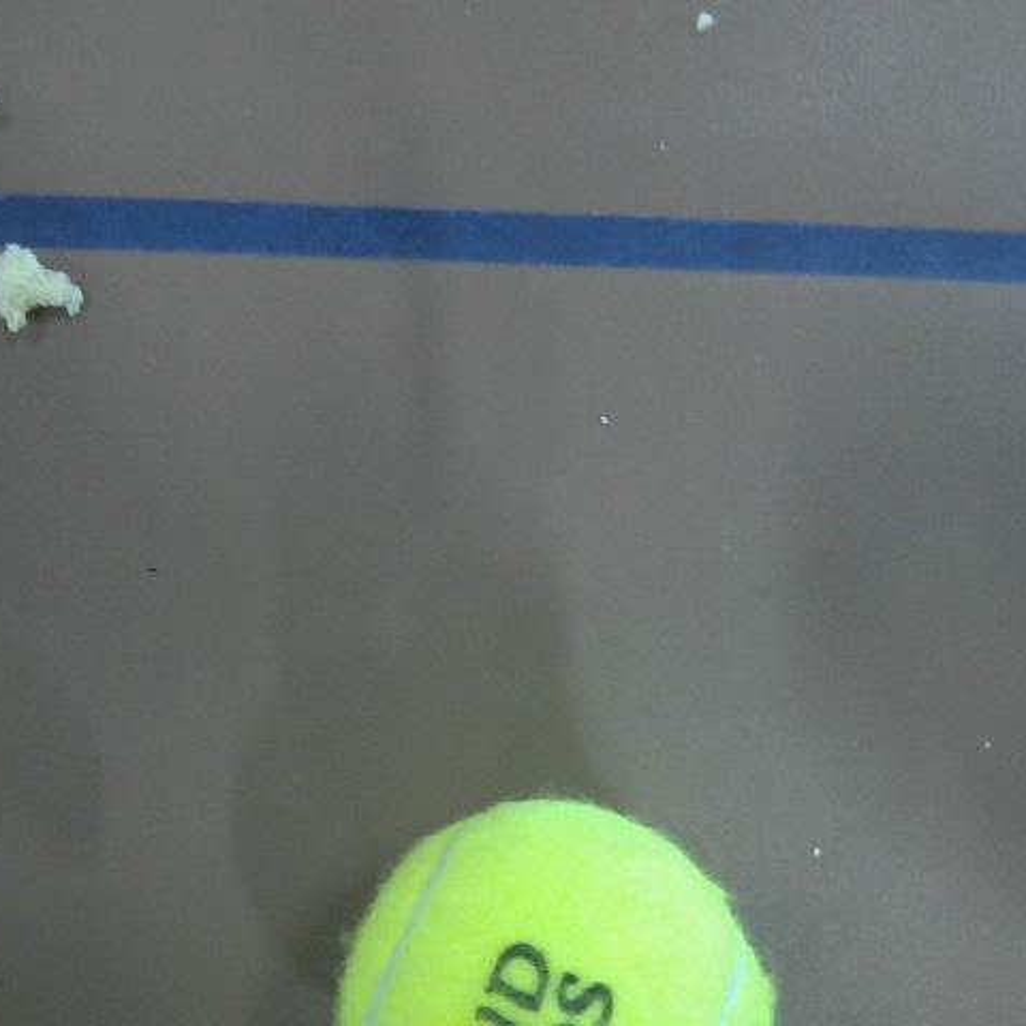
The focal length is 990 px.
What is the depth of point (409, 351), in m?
0.188
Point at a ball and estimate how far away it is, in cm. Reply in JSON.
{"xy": [644, 952], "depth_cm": 13.3}
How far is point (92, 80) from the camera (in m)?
0.185
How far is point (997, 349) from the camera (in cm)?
19.2
